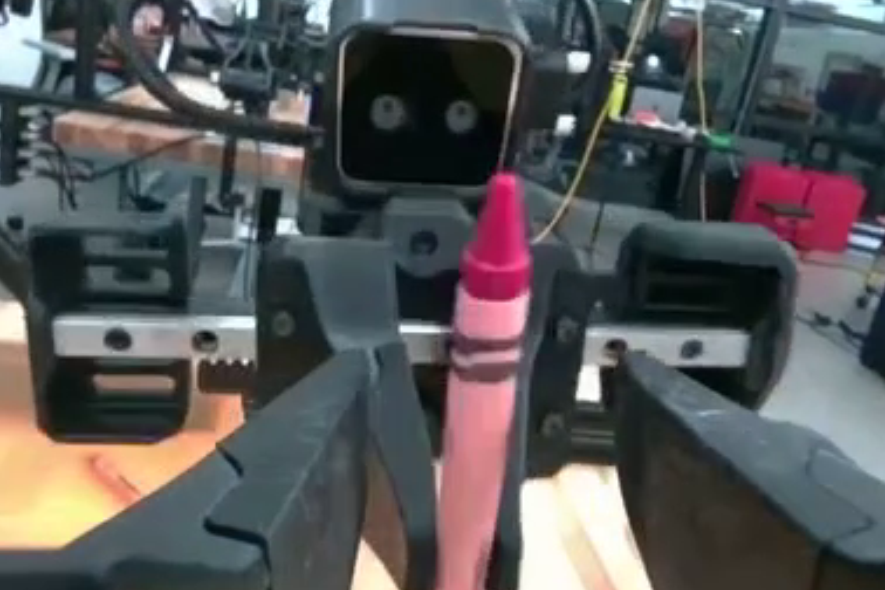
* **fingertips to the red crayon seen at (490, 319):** 2.2 centimeters
